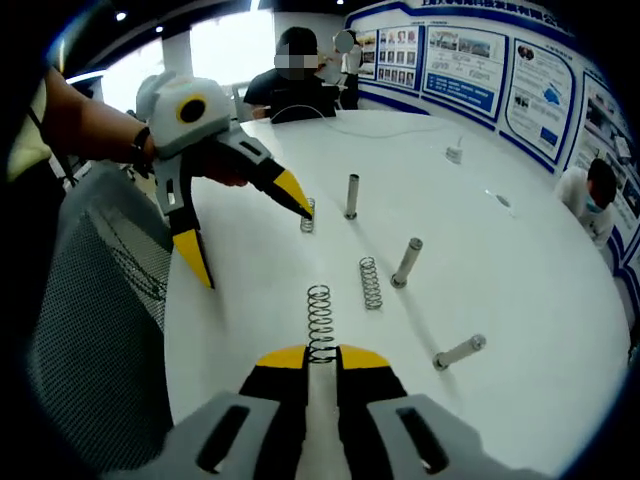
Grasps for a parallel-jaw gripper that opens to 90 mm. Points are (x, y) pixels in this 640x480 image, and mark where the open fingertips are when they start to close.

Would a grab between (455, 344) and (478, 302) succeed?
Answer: No

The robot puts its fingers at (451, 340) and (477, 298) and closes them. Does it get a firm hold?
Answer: No

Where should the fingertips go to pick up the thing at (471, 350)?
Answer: [[450, 335], [464, 372]]

